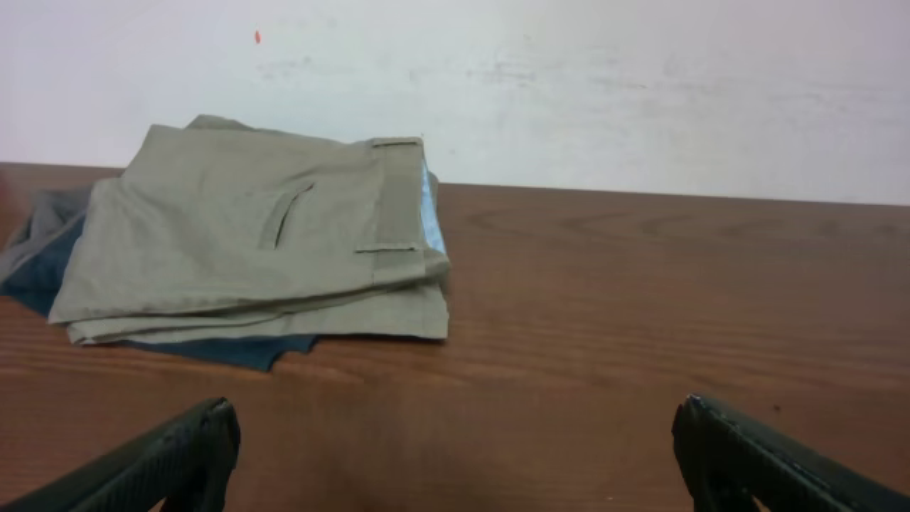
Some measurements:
What's the z-distance of the dark fabric at (30, 285) from the camera, in centimeters? Answer in JSON.
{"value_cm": 36.2}
Which direction and how far sideways to align the fingertips with the dark fabric at (30, 285), in centimeters? Answer in JSON. Use signs: + is right.
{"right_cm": -33.9}
